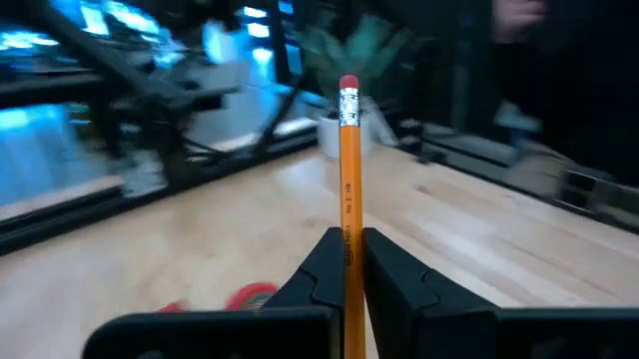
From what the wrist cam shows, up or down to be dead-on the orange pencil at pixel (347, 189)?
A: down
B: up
B
